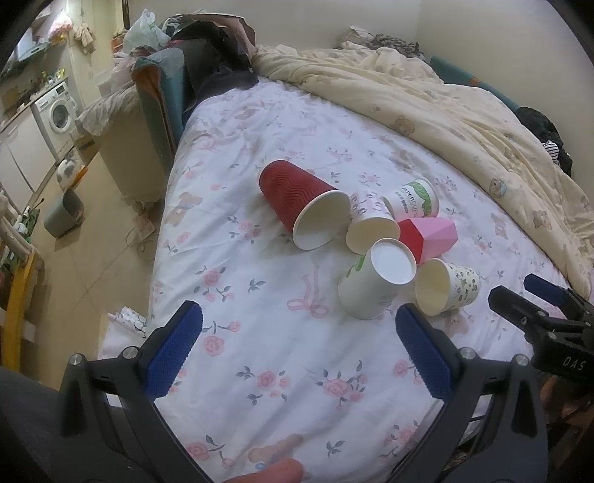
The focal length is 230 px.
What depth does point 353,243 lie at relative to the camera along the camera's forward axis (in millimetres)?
289

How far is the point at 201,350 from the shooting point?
0.621 feet

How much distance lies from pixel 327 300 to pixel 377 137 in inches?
17.21

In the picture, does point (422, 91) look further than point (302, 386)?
Yes

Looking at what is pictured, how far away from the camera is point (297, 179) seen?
276mm

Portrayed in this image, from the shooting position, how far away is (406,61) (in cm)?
87.9

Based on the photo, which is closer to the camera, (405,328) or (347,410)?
(405,328)

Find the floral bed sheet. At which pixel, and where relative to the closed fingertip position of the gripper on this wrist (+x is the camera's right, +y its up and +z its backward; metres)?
(260, 334), offset (-0.040, -0.065, -0.091)

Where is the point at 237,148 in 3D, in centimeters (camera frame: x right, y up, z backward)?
(-12.0, 17.8, -41.7)

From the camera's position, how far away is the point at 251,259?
0.921 feet

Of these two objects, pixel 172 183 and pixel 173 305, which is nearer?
pixel 173 305

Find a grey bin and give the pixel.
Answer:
[65, 217]

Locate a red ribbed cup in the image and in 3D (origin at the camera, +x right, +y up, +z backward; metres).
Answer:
(301,204), at (0.003, 0.037, -0.250)

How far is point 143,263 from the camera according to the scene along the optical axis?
30.37 inches

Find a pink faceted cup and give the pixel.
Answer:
(431, 234)

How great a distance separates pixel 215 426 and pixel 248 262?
19.3 cm

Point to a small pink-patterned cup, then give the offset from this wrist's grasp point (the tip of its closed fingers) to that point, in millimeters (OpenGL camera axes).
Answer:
[369, 223], offset (85, 53, -134)

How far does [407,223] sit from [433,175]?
236 millimetres

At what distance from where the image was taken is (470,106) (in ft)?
1.964

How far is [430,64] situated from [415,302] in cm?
165.0

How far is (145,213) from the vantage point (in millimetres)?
886

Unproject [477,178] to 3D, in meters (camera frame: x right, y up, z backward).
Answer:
(0.427, 0.144, -0.407)

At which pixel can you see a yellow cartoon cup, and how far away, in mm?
(447, 292), 212 mm
